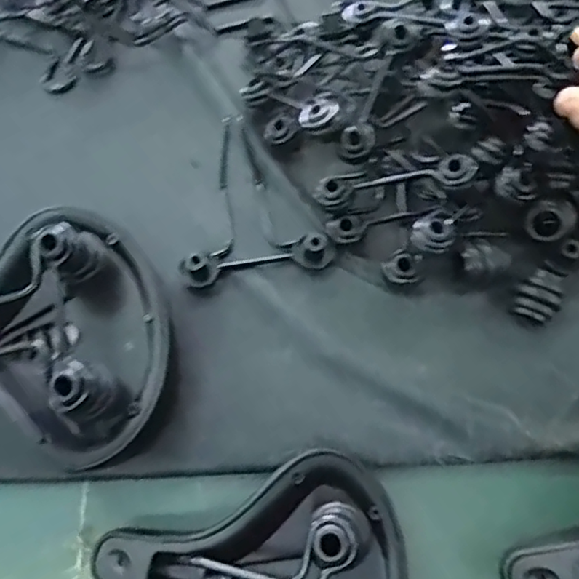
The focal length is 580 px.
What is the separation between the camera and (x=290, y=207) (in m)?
0.63

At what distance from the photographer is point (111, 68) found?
695mm

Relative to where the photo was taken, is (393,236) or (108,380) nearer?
(108,380)

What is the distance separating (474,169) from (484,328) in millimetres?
160

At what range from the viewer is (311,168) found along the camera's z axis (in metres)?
0.66

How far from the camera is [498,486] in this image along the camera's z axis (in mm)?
558

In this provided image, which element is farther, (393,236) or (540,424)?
(393,236)

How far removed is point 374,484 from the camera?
0.49 metres

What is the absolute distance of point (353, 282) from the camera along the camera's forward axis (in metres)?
0.60

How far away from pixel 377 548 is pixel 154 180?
0.44 m

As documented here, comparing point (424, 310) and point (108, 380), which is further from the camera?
point (424, 310)

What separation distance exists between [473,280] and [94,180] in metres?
0.43

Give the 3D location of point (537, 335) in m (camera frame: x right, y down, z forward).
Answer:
(0.251, 0.047, 0.581)

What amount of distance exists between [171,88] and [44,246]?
297 mm

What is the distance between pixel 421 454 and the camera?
549mm

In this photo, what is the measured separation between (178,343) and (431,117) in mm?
348

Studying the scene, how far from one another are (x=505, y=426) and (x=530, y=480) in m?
0.06

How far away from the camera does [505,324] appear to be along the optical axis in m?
0.59

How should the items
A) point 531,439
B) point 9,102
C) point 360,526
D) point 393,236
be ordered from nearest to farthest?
1. point 360,526
2. point 531,439
3. point 393,236
4. point 9,102

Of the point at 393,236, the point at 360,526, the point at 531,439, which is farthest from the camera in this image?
the point at 393,236

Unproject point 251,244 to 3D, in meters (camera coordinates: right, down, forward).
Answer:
(-0.041, -0.048, 0.614)

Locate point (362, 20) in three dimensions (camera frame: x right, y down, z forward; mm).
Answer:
(80, -294, 630)

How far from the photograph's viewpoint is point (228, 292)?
0.60 m
